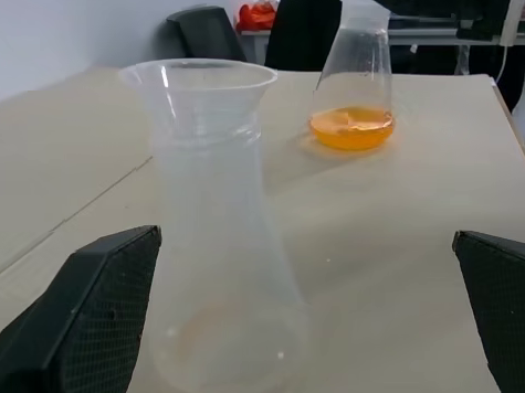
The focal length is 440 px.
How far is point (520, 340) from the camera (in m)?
0.075
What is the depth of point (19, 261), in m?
0.326
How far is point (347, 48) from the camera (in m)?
0.401
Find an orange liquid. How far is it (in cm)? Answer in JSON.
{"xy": [345, 128], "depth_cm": 44.4}
